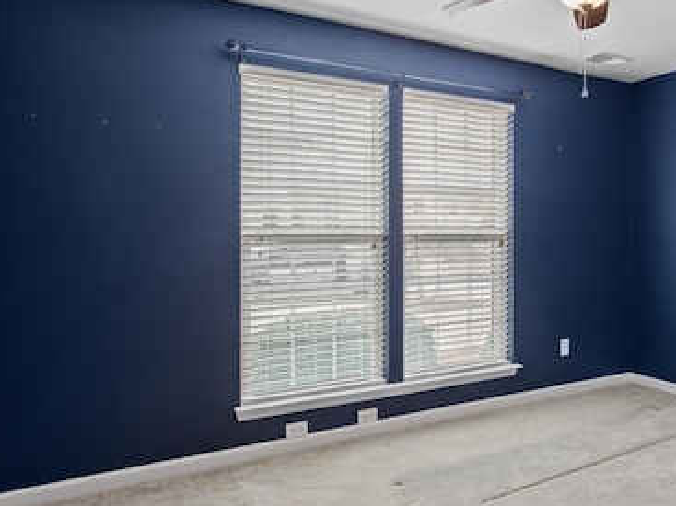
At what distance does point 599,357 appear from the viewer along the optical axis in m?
4.60

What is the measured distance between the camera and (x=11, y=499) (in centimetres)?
296

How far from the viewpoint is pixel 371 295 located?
377 cm

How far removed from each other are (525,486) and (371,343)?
1.32 meters

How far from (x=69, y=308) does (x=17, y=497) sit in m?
0.89

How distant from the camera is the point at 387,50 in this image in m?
3.72

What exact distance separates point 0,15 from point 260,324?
1997 millimetres

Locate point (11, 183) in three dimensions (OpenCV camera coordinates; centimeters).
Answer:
(-152, -34, 295)

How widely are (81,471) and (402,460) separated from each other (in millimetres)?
1641

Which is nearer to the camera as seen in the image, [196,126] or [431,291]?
[196,126]

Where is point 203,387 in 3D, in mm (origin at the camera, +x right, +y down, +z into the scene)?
(-717, 737, 3328)

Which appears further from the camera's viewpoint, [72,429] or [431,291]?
[431,291]

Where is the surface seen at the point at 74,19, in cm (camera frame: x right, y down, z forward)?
(-130, -118, 304)

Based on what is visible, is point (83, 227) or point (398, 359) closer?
point (83, 227)

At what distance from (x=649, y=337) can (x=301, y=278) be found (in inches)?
123

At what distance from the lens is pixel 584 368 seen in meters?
4.53

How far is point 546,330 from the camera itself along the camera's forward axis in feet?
14.3

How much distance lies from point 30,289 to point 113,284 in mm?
353

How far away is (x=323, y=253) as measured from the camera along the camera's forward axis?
11.8 ft

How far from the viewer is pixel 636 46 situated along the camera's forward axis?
3.75 metres

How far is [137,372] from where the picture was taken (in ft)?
10.5
